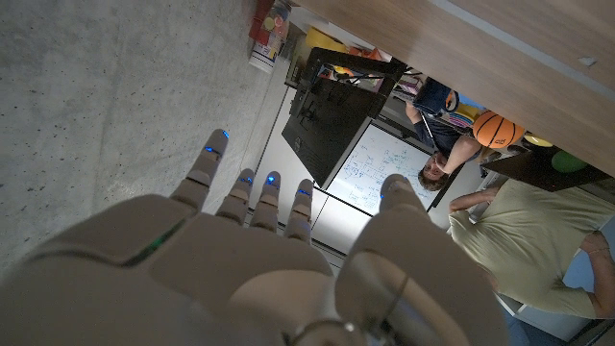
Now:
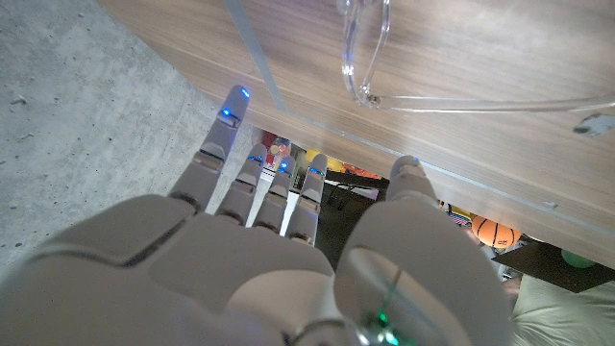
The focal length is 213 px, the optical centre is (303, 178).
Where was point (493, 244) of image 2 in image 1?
[489, 144]
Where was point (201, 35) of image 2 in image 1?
out of view
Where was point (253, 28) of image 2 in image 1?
out of view
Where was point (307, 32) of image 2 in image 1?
out of view
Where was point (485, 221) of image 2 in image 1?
[490, 119]
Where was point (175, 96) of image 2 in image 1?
out of view
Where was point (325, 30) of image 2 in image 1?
out of view
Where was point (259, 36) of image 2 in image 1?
out of view
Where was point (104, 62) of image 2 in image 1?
out of view
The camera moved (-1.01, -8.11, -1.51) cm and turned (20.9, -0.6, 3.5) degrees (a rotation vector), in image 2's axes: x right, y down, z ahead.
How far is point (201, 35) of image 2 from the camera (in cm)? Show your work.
In image 1: out of view, so can't triangulate
Depth ≈ 24.5 cm
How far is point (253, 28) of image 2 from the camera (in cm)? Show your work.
In image 1: out of view, so can't triangulate
Depth ≈ 19.4 cm
